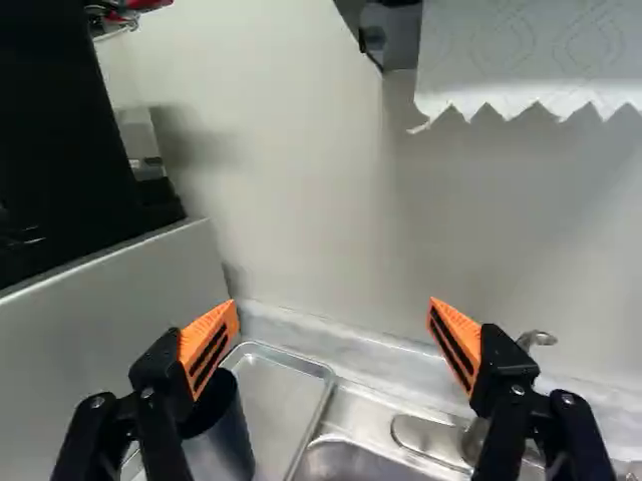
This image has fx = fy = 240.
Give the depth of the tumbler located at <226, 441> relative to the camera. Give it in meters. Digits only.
0.274
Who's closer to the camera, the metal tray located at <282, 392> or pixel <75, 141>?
pixel <75, 141>
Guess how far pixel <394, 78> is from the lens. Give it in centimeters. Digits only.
30.1
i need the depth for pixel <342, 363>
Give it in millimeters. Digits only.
498
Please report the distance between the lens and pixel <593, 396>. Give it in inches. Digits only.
13.6
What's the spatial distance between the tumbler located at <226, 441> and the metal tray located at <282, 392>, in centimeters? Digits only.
20.0
